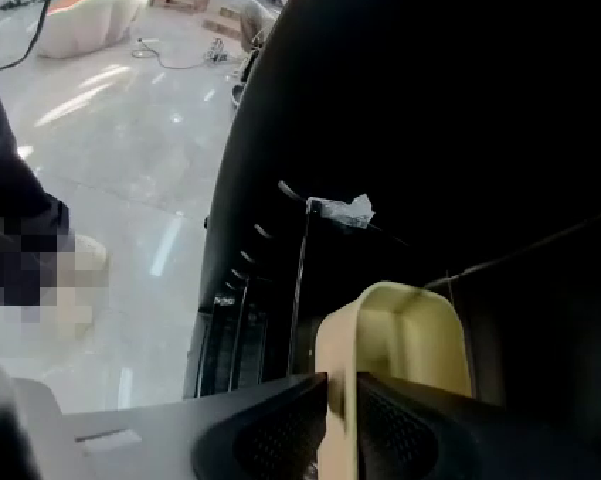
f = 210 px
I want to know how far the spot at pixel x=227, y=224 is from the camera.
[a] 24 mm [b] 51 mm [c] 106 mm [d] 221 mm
d
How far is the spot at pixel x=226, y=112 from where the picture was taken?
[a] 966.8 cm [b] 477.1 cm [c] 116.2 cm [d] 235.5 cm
c
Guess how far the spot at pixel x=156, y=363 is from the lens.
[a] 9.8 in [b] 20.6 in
b
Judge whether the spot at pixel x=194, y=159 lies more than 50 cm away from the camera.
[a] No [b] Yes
b
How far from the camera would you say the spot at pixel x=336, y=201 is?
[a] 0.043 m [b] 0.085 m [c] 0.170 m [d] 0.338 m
c
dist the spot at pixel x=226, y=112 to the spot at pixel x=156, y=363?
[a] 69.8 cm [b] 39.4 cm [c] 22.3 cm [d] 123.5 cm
d
